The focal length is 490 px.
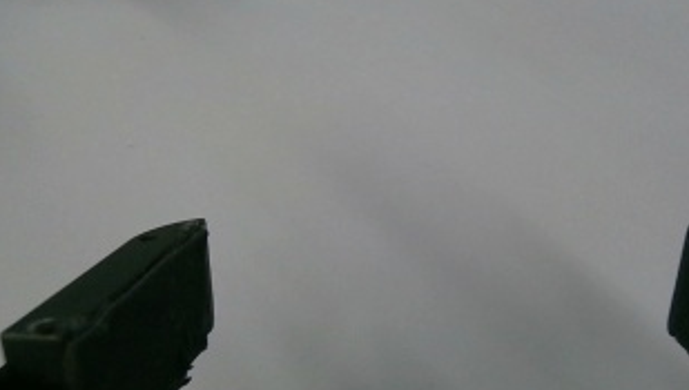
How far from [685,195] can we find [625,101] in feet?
0.17

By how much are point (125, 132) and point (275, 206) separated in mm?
78

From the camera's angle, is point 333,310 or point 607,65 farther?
point 607,65

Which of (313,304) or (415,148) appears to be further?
(415,148)

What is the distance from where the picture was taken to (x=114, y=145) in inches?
8.27

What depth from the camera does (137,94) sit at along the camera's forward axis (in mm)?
228

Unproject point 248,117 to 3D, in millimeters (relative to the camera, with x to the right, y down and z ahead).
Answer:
(-41, -34, 215)

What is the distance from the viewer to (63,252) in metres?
0.18

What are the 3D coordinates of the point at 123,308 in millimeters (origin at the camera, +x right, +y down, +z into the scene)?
(-29, 15, 67)

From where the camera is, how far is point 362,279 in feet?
0.54

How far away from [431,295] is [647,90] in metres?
0.15

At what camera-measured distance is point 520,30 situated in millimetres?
241

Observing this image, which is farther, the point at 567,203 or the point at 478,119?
the point at 478,119

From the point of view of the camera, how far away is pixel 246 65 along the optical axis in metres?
0.24

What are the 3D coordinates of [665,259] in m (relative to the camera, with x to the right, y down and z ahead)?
(0.113, 0.023, 0.160)

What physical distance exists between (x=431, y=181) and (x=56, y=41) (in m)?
0.20

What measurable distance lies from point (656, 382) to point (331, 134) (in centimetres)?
14.6

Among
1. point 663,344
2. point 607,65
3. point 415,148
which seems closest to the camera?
point 663,344

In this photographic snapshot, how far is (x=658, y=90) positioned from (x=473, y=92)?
3.40 inches

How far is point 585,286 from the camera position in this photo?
0.16 metres

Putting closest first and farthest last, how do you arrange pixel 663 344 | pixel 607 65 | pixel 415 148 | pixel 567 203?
pixel 663 344, pixel 567 203, pixel 415 148, pixel 607 65

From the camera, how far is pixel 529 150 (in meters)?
0.19

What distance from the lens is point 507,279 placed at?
6.33 inches
